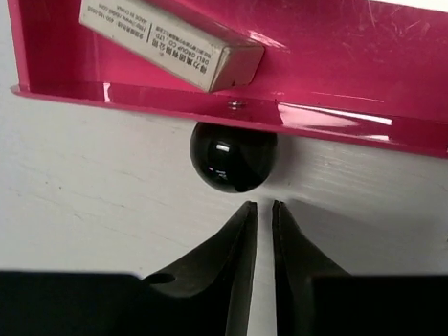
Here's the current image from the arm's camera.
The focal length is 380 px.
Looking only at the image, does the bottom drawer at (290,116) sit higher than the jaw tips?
Yes.

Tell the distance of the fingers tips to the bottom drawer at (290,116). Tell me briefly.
42 mm, roughly.

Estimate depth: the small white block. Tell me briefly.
Around 114 mm.

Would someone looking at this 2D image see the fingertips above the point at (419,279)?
Yes.

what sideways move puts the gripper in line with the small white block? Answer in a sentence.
It's 28 mm to the left.

